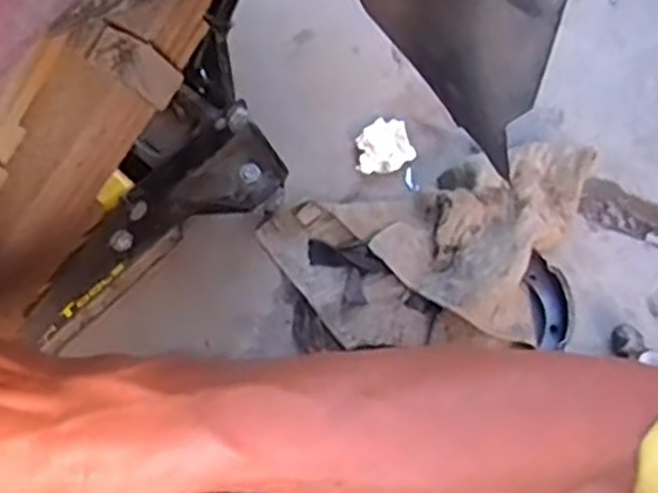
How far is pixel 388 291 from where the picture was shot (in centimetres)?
95.1

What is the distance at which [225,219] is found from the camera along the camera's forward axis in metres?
0.987

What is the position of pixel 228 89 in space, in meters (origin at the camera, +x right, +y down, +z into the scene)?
(-0.118, -0.183, 0.904)

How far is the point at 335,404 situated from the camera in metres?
0.317

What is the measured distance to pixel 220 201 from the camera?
925 millimetres

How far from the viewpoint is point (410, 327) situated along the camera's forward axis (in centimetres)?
92.6

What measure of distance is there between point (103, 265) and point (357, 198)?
0.338m

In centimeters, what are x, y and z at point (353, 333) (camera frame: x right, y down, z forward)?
(2.9, 10.5, 93.1)

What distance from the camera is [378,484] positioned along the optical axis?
1.048 feet

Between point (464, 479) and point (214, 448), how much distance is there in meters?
0.103

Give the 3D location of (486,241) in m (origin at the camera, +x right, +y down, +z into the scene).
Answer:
(0.188, -0.006, 0.927)

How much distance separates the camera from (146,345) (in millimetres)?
1013

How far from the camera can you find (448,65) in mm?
509

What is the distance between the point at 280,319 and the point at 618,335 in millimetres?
397

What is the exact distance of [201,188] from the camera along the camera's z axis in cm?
92.7
